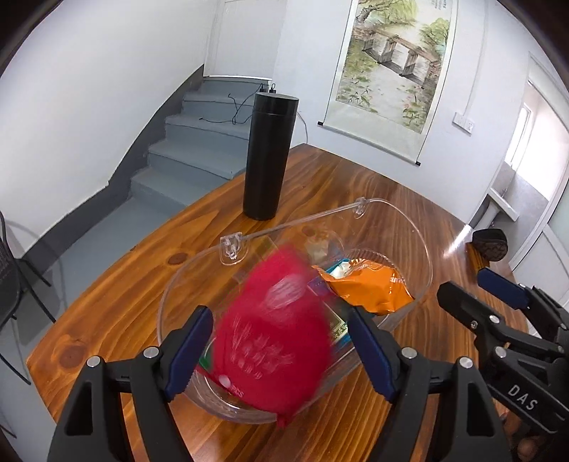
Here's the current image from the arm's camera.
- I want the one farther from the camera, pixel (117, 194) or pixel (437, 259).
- Pixel (117, 194).
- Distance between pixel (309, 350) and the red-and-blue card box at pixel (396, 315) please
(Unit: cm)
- I don't see a red-and-blue card box.
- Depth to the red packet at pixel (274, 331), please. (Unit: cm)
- 10.0 centimeters.
